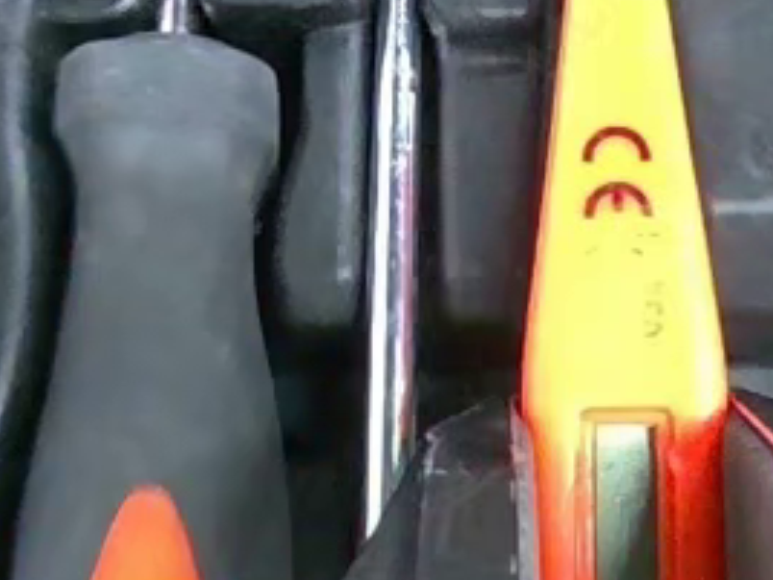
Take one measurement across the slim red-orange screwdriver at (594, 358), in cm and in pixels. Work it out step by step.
Real span ≈ 1.6 cm
Edge pixels: (521, 360), (723, 355)
Span in pixels = √((723 - 521)² + (360 - 355)²) = 202 px
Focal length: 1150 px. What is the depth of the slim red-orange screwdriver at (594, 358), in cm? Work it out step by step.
Depth = focal length · real span / span in pixels = 1150 · 1.6 / 202 = 9.1 cm
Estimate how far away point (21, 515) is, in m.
0.097
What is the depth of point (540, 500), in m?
0.089
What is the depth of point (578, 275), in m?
0.094
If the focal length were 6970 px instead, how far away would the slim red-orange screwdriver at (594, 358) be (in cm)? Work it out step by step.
Depth = focal length · real span / span in pixels = 6970 · 1.6 / 202 = 55.2 cm
